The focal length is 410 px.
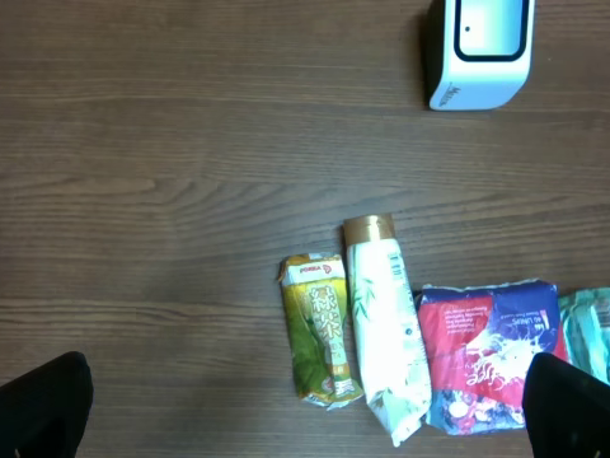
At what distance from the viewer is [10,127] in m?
0.414

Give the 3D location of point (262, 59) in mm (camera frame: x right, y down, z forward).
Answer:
(-46, -185, 449)

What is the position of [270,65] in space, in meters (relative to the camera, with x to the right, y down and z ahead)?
(-0.038, -0.178, 0.448)

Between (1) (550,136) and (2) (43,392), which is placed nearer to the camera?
(2) (43,392)

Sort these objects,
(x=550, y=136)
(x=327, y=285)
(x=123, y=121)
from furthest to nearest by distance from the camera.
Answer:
(x=550, y=136), (x=123, y=121), (x=327, y=285)

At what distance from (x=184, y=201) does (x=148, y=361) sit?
15.9cm

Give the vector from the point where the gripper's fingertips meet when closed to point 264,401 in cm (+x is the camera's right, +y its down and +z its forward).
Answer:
(-3.7, 13.1, 30.0)

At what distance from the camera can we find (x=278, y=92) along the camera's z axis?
0.444m

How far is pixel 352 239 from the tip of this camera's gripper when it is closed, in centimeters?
30.0

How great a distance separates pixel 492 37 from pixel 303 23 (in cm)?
19.8

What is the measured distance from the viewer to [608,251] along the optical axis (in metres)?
0.448

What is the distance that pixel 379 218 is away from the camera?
1.288 feet

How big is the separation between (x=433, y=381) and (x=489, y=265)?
0.144 m

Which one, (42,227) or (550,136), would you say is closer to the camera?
(42,227)

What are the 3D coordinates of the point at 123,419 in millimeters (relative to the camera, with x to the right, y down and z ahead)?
(-170, 178, 382)

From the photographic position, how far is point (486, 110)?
18.18 inches

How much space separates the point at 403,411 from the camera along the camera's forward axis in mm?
357

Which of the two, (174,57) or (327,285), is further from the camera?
(174,57)

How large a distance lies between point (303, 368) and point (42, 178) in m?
0.318

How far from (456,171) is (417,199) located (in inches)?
2.18

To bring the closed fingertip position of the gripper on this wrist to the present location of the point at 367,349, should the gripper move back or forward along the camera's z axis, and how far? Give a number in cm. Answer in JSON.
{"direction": "forward", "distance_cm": 28.4}

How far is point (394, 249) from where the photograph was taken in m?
0.383

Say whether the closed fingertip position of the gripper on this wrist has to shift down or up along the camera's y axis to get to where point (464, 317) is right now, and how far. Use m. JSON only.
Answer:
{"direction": "down", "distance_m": 0.044}

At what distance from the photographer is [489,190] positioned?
1.468ft

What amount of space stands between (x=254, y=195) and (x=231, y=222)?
0.036m

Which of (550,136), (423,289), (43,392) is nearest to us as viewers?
(43,392)

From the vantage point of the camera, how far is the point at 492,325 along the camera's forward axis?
0.362 metres
